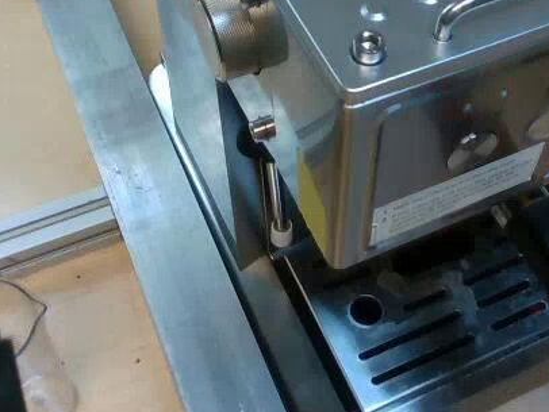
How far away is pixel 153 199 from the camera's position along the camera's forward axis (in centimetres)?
53.5

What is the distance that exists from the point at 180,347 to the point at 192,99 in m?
0.143

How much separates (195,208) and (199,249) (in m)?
0.029

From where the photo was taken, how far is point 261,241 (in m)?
0.493

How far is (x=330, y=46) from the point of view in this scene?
0.761 ft

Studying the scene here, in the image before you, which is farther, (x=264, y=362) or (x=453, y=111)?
(x=264, y=362)

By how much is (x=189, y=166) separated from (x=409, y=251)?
15.4 cm

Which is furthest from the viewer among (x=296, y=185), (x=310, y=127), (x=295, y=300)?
(x=295, y=300)

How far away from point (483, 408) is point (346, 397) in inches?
3.28

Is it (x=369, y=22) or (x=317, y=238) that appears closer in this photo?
(x=369, y=22)

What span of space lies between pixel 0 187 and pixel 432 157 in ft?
1.397

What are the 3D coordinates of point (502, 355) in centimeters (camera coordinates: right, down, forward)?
(13.0, 8.6, 46.4)

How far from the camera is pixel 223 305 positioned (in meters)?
0.493

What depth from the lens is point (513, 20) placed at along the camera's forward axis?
0.233m

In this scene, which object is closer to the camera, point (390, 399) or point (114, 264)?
point (390, 399)

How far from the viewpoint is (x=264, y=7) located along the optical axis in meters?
0.266

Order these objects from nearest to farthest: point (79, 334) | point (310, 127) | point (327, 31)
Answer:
point (327, 31) → point (310, 127) → point (79, 334)

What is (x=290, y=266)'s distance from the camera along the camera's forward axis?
1.635 ft

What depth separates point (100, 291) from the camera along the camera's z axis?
56.0cm

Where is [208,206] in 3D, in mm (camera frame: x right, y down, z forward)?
(-42, 0, 527)

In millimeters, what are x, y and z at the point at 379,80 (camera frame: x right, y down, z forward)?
(29, -35, 225)

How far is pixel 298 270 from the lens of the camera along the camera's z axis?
49.6 cm

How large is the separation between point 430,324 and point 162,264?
0.166 metres
